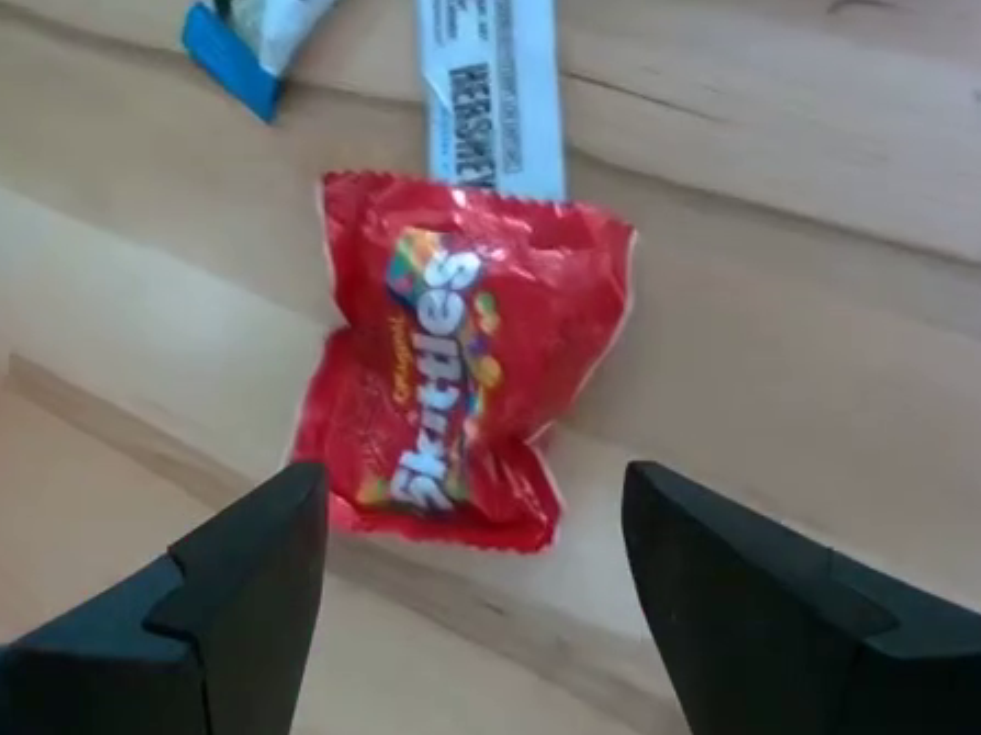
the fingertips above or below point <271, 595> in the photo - Above
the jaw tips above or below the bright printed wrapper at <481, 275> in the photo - Below
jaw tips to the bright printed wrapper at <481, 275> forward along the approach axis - 1.7 inches
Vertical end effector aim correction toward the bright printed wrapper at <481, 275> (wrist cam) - Up
